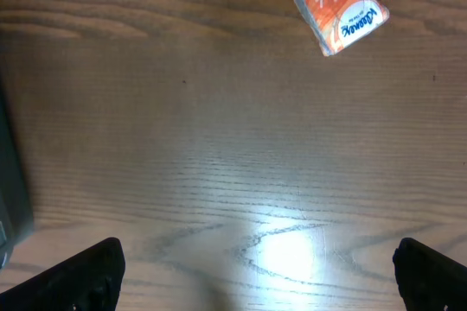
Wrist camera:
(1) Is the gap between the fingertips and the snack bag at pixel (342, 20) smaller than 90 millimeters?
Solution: no
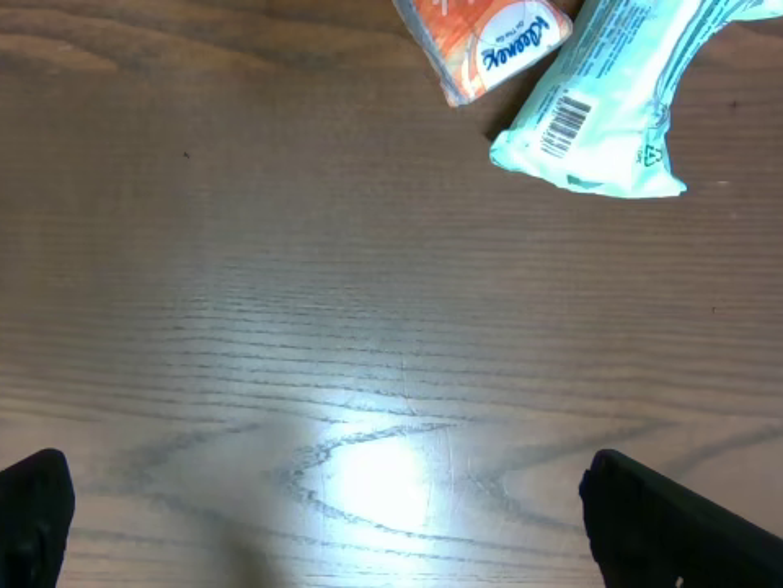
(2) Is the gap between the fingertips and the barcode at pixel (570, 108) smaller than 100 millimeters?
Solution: no
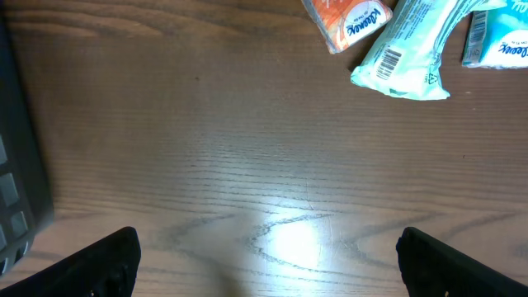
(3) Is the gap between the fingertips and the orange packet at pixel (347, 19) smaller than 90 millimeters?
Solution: no
